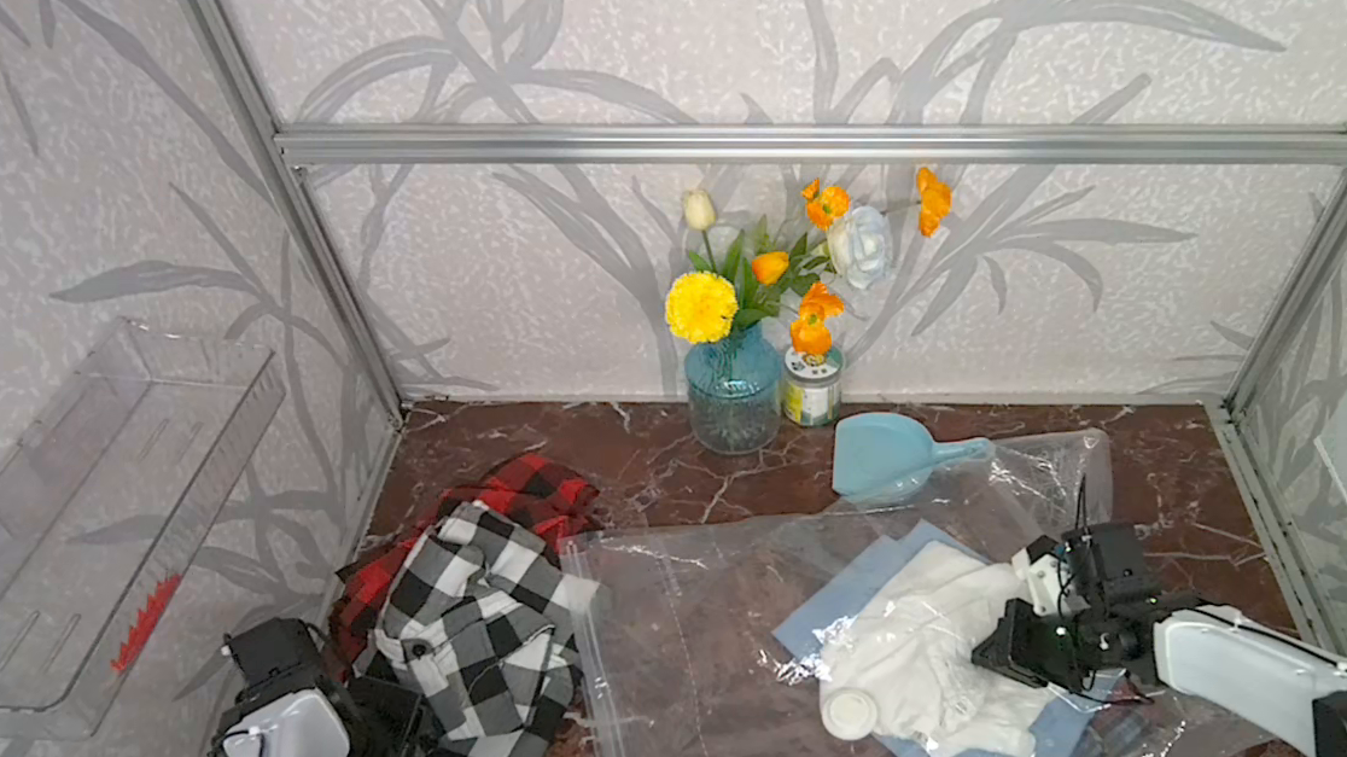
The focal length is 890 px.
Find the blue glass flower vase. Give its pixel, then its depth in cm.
(733, 412), 110.9 cm
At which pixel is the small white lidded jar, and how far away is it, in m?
(811, 399), 1.175 m
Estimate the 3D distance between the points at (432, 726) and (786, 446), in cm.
55.1
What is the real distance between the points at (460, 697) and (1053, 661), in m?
0.58
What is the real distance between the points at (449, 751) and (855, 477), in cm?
57.0
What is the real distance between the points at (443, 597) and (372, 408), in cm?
46.8
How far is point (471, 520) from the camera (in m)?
0.94
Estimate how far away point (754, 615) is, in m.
1.02
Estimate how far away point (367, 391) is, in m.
1.21
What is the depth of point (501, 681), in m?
0.91
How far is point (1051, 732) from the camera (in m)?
0.90
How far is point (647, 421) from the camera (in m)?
1.22
